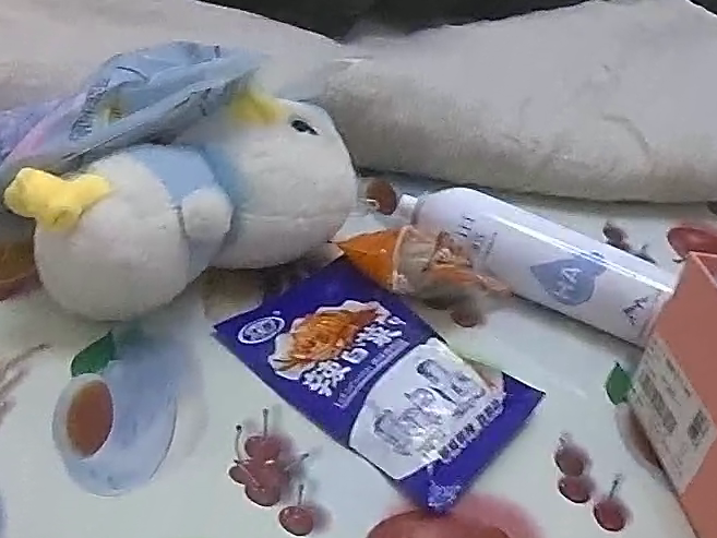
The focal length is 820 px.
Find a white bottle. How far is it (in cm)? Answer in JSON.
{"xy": [556, 266], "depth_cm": 55.9}
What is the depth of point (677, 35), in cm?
89.8
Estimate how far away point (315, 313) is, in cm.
50.9
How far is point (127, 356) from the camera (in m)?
0.443
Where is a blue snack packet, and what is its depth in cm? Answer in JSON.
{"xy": [337, 345], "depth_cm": 48.8}
